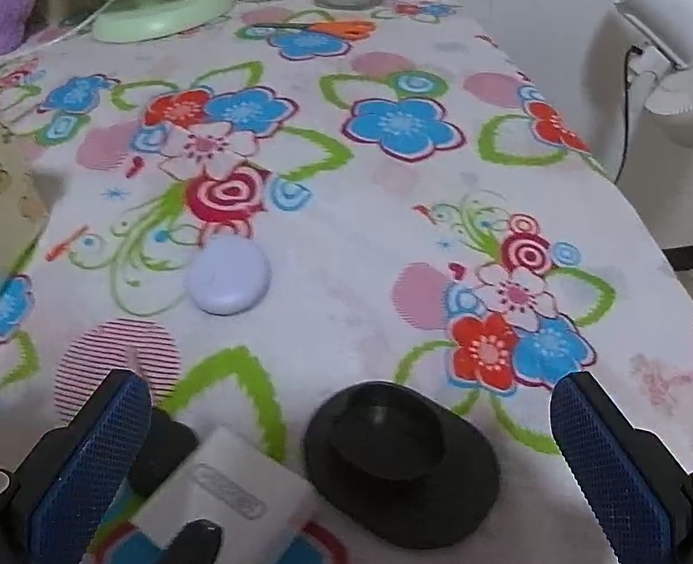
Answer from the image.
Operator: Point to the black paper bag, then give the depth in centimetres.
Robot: not found
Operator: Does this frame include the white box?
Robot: yes
